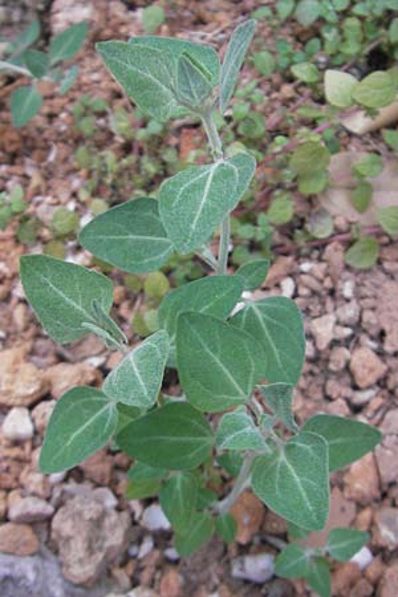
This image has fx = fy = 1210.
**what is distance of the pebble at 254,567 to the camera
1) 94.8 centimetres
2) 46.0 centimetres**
2

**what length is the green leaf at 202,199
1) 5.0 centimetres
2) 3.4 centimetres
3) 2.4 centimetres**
2

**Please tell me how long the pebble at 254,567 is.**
1.6 centimetres

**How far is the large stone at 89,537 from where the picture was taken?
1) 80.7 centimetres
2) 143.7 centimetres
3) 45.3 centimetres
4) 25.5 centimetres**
3

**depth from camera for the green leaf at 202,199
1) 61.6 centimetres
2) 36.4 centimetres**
2

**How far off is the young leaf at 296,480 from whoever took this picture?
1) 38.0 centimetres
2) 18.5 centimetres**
1

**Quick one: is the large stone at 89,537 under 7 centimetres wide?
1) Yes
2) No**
1

